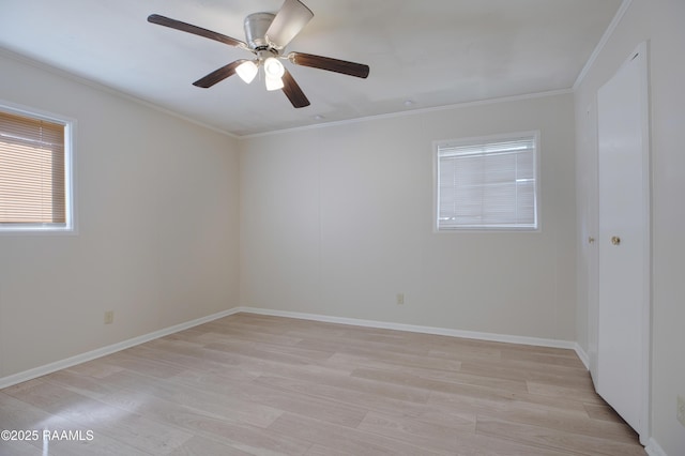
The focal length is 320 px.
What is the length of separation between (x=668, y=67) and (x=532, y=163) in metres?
1.85

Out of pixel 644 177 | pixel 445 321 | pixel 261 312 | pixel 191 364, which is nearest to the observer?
pixel 644 177

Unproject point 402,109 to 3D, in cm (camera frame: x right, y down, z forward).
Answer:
(71, -138, 373)

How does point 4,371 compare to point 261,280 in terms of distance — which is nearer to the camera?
point 4,371

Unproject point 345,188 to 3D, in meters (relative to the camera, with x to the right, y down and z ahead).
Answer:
(0.03, -0.50, 4.12)

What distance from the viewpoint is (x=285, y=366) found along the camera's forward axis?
282 cm

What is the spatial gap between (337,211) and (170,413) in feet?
8.96

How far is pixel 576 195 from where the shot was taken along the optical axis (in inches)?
122

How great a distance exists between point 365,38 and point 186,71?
5.17 feet

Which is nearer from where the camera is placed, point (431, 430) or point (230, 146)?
point (431, 430)

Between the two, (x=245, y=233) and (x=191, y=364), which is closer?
(x=191, y=364)

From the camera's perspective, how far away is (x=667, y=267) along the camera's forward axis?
1524 mm

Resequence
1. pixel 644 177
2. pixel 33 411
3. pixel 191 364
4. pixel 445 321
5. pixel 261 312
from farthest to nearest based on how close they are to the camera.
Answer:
pixel 261 312, pixel 445 321, pixel 191 364, pixel 33 411, pixel 644 177

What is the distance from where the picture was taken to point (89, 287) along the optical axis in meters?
2.97

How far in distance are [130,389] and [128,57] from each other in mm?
2568

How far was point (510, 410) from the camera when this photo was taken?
6.91 feet

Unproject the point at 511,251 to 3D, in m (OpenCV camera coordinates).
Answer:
(1.78, 0.24, 3.38)

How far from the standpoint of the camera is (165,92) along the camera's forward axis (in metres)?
3.21

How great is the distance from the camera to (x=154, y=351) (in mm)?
3170

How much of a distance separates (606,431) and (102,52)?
14.0 ft

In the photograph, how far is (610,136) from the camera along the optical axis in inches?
82.3

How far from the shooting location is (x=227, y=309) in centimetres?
457

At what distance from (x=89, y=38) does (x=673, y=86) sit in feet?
11.4
